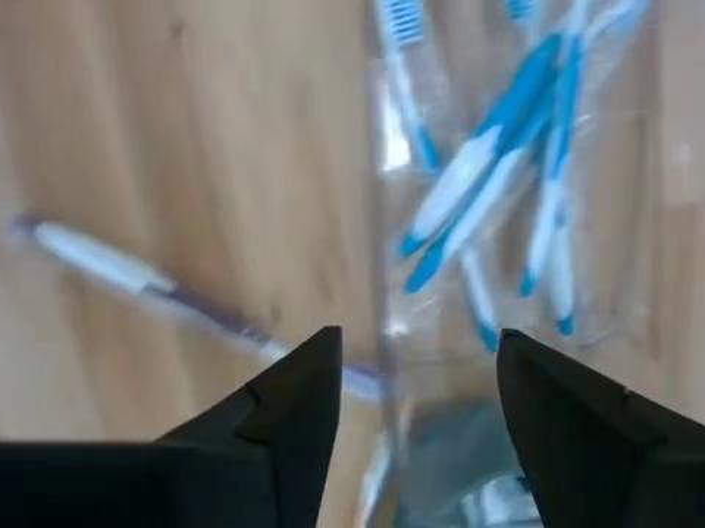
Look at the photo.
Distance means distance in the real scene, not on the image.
The distance separating point (x=290, y=478) and point (x=87, y=192) is roughly 0.193 m.
The distance separating point (x=191, y=245) and point (x=152, y=320) is roughly 0.041 m.
The distance separating point (x=226, y=424) and point (x=287, y=382) is roughly 0.015 m.
Point (x=287, y=382) appears at a camera distance of 0.077 m.
The estimated depth of point (x=191, y=245) from the camera is 0.225 m.
Point (x=226, y=424) lies at roughly 0.063 m from the camera.
Point (x=87, y=192) appears at a camera distance of 0.215 m.
Seen from the camera, point (x=182, y=211) lies further off than point (x=290, y=478) by about 0.155 m.
